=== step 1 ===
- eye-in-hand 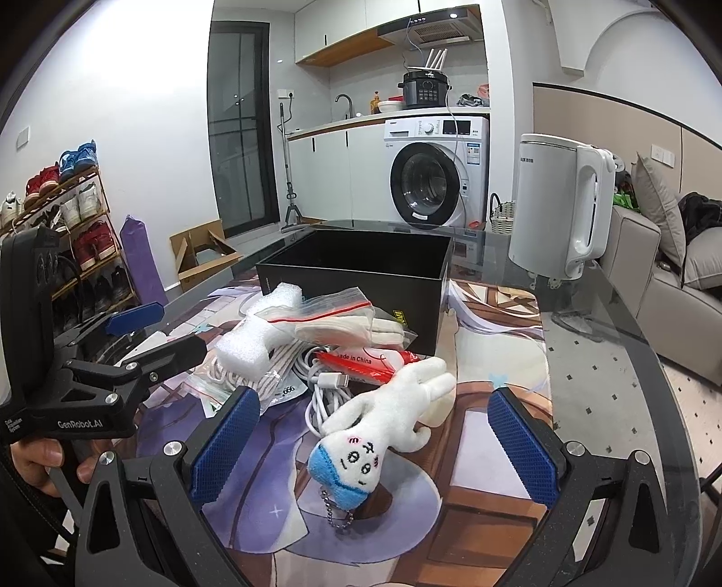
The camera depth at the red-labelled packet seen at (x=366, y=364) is 0.170 m.
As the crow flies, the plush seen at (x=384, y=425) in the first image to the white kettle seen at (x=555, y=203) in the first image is 0.389 m.
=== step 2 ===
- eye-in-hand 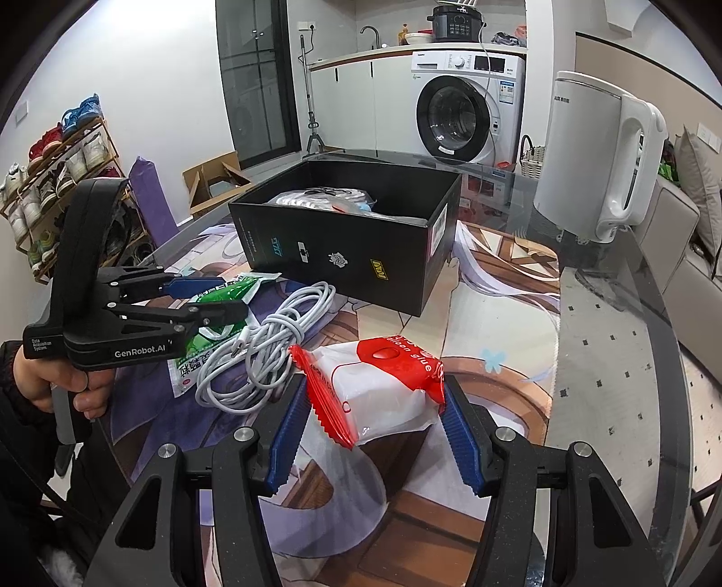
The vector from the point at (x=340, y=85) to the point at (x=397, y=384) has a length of 2.262 m.
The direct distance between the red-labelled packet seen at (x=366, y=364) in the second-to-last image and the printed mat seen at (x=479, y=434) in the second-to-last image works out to 0.091 m.
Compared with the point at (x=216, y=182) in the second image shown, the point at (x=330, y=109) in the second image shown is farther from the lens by 0.614 m.
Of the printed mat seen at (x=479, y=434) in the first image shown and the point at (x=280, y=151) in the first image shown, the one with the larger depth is the point at (x=280, y=151) in the first image shown.
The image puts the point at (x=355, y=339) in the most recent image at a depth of 0.190 m.
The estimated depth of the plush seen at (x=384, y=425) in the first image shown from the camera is 0.136 m.
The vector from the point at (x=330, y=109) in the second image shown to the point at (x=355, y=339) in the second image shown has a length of 2.306 m.
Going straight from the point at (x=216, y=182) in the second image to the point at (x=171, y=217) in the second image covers 0.324 m.
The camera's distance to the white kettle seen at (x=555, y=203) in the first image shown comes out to 0.322 m.
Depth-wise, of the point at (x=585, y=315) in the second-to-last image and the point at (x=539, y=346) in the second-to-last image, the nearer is the point at (x=539, y=346) in the second-to-last image.
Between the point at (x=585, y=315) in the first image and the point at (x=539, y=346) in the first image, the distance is 0.125 m.
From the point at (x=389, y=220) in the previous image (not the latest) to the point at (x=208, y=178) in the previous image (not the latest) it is 1.167 m.
